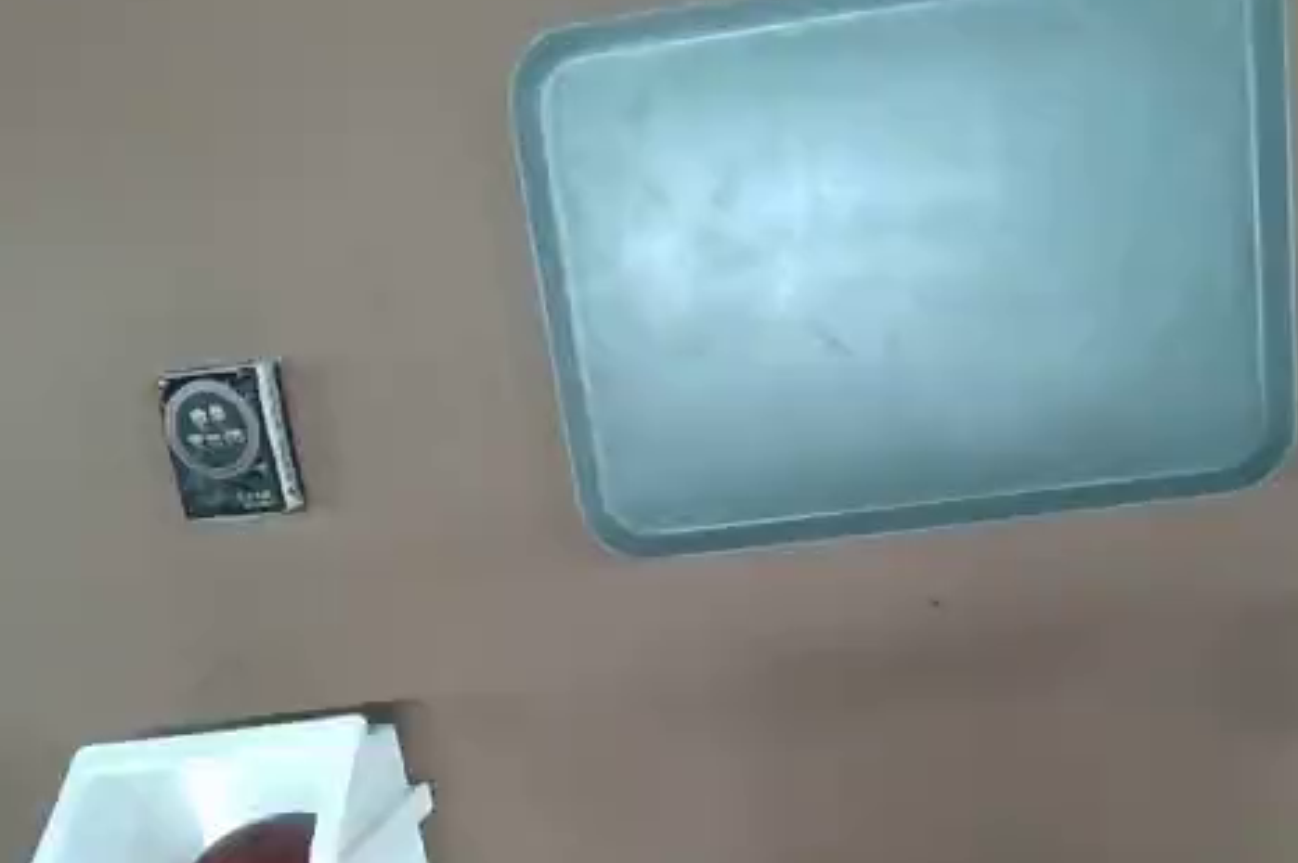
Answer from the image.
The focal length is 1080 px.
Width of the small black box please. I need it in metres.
Approximately 0.061 m.

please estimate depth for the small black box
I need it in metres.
Looks like 0.529 m.

